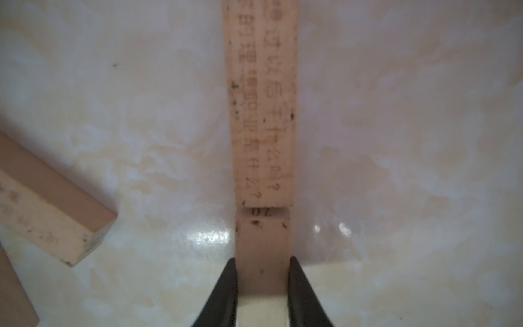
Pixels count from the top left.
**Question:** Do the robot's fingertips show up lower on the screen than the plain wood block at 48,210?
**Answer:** Yes.

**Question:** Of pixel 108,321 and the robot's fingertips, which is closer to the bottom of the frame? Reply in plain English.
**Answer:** Pixel 108,321 is nearer the bottom of the frame than the robot's fingertips.

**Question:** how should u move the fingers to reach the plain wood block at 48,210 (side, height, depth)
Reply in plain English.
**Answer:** Travel 93 millimeters to the left, 35 millimeters up and 0 millimeters back.

